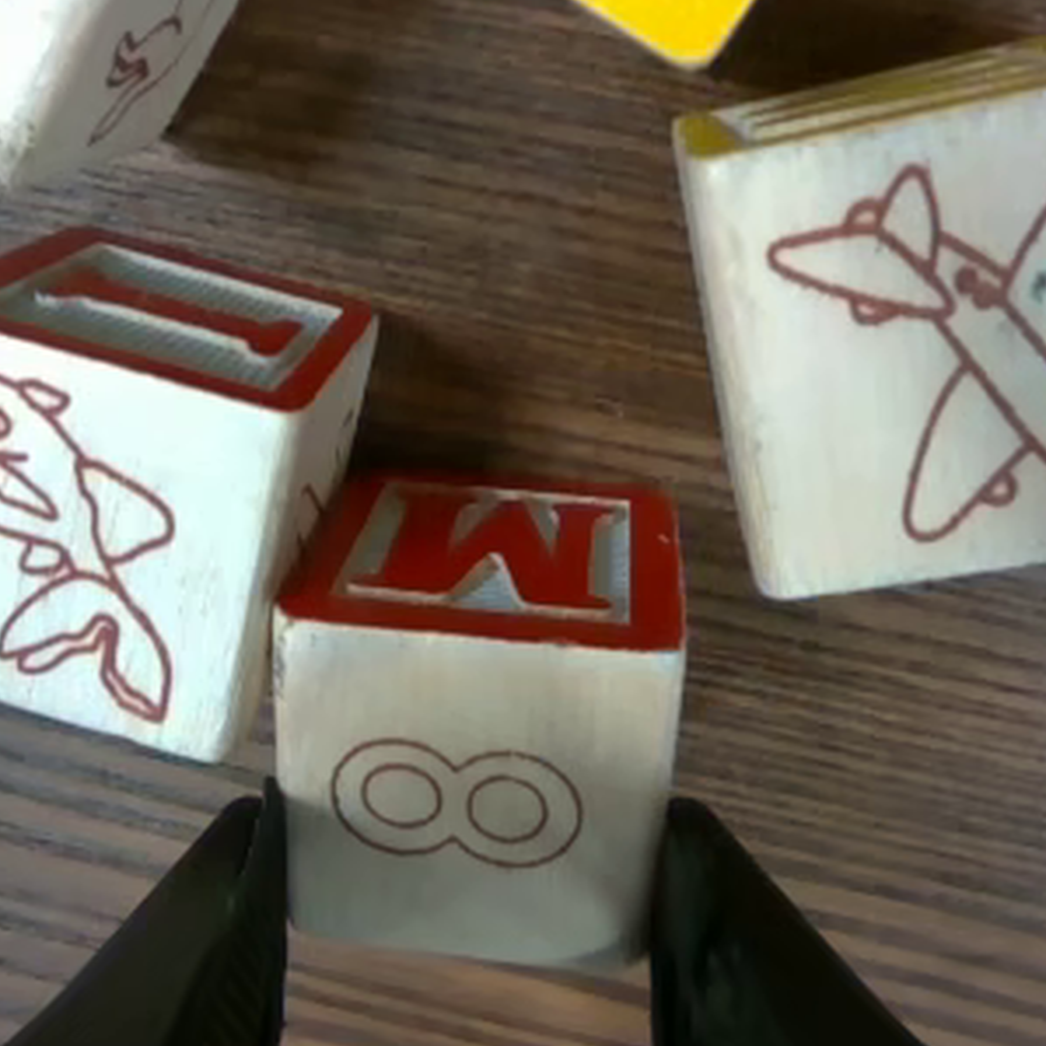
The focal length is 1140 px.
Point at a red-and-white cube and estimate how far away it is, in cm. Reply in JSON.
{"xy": [477, 620], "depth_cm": 8.2}
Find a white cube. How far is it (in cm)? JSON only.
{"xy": [127, 383], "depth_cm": 7.6}
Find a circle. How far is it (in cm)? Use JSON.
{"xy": [519, 806], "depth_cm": 8.3}
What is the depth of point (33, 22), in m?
0.068
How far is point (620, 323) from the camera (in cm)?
10.1
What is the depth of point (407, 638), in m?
0.080
